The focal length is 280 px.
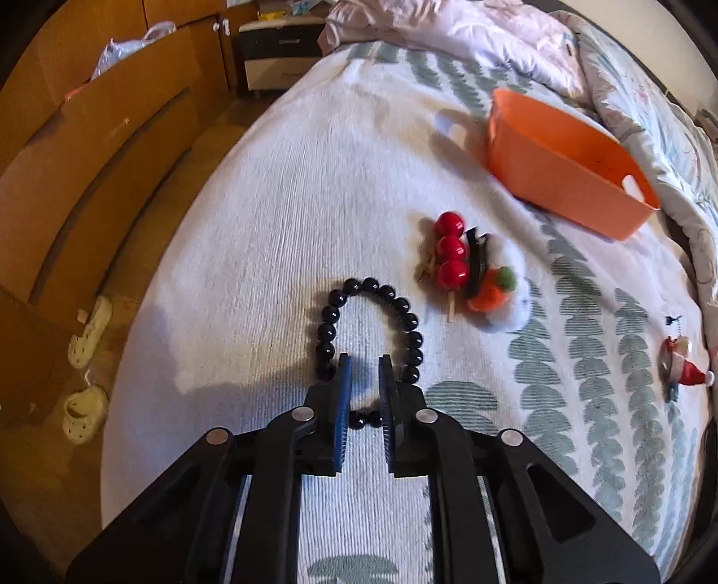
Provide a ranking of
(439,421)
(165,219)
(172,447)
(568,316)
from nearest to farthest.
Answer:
1. (439,421)
2. (172,447)
3. (568,316)
4. (165,219)

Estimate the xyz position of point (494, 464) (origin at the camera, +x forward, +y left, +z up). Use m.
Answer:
(0.061, -0.038, -0.048)

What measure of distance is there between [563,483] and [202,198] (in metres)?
0.28

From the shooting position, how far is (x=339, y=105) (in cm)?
25.8

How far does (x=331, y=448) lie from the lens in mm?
69

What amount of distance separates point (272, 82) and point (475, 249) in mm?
1326

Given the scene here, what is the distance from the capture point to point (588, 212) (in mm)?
181

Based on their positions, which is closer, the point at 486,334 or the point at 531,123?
the point at 486,334

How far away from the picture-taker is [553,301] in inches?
6.73

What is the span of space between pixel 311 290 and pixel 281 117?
0.24 m

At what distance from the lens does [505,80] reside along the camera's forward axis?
1.246 feet

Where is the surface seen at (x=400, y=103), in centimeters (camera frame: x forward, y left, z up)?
(25.5, -4.5, 21.2)

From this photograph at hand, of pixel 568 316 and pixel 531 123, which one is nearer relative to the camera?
pixel 568 316

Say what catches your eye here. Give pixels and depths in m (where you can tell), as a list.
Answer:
- white plush clip [502,287]: 0.127 m
- black bead bracelet [372,287]
- red bead hair clip [451,256]: 0.149 m

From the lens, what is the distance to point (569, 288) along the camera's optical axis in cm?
17.2

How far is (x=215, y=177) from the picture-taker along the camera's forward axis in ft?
0.72

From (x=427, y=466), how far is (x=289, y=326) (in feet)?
0.33

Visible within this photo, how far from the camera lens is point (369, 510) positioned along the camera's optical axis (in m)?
0.10
